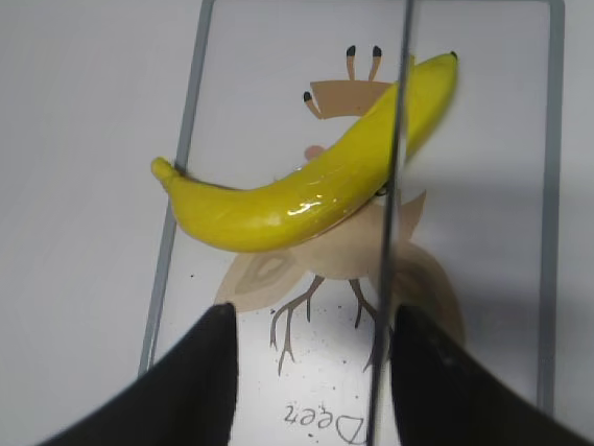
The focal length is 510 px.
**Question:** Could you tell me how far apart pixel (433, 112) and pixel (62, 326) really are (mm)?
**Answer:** 251 mm.

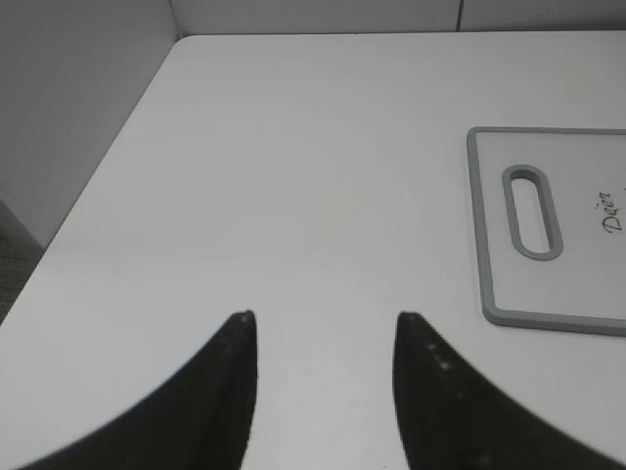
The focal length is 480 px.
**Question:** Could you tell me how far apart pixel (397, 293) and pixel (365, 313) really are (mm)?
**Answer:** 32 mm.

